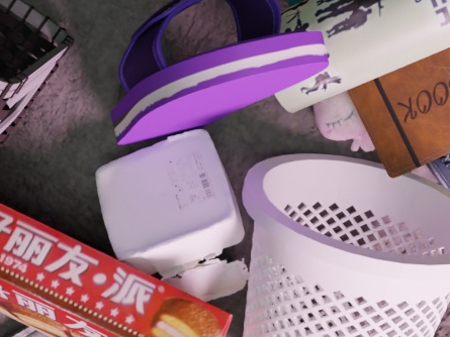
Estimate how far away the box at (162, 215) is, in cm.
80.5
